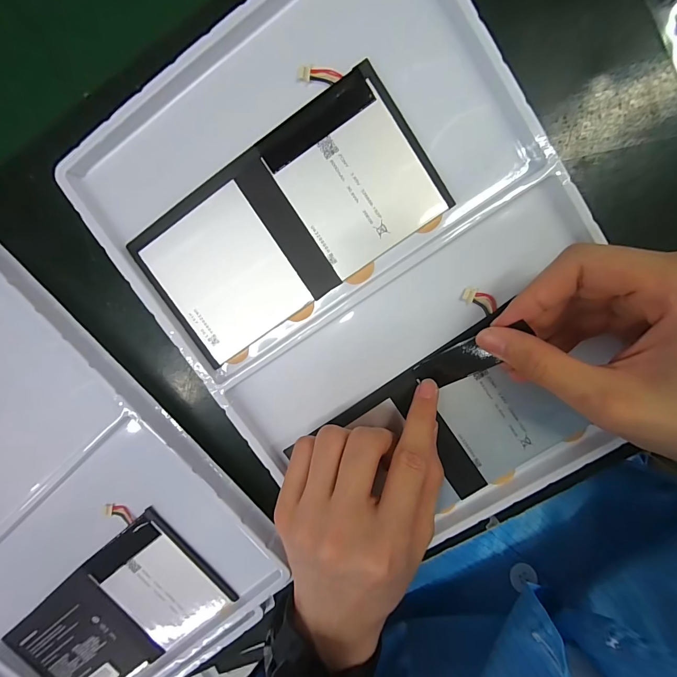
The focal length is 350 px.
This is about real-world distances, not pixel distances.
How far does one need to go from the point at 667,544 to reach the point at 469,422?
0.401 feet

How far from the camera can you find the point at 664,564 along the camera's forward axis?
0.189 m

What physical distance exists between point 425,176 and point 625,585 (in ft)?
0.828

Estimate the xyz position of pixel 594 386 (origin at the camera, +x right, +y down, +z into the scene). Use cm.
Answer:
(11.2, 2.1, 15.2)

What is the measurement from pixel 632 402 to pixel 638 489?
0.141 meters

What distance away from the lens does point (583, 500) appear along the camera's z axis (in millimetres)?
258

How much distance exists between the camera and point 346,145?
19.8 cm

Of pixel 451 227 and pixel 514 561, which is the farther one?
pixel 514 561

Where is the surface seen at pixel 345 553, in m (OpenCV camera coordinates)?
(0.003, 0.101, 0.163)

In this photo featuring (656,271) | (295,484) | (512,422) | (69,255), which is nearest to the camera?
(656,271)

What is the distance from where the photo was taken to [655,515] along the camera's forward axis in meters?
0.214

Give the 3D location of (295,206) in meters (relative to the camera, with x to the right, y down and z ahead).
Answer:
(-0.025, -0.077, 0.204)

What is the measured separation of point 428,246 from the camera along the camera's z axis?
0.679 ft

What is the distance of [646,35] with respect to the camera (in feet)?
0.645

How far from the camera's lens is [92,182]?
0.704 feet

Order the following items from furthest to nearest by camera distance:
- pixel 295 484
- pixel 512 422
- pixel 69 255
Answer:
1. pixel 69 255
2. pixel 512 422
3. pixel 295 484

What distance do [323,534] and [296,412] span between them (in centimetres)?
7.8

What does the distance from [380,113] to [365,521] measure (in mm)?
215

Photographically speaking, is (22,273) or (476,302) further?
(22,273)

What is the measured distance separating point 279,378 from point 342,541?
0.102 metres

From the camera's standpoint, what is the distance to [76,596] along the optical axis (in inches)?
10.40

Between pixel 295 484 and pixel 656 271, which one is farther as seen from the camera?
pixel 295 484

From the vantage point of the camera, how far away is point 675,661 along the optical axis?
0.151 metres
